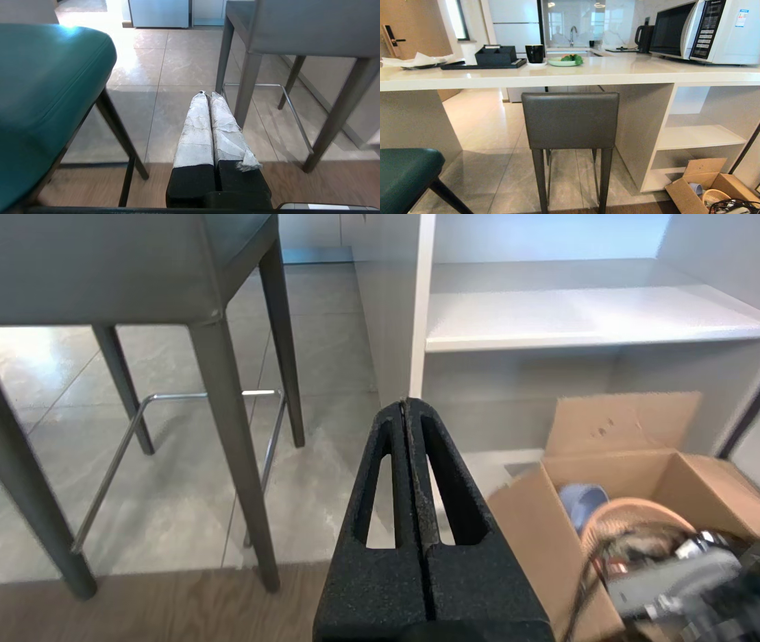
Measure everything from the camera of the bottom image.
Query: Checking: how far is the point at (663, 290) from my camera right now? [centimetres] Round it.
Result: 79 centimetres.
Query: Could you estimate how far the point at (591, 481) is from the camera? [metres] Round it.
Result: 0.83 metres.
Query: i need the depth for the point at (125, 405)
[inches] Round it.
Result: 40 inches.
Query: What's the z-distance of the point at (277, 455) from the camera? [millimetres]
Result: 1133 millimetres.
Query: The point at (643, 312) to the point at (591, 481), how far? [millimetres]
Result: 310 millimetres.
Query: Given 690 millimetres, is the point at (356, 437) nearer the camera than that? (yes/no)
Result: No.
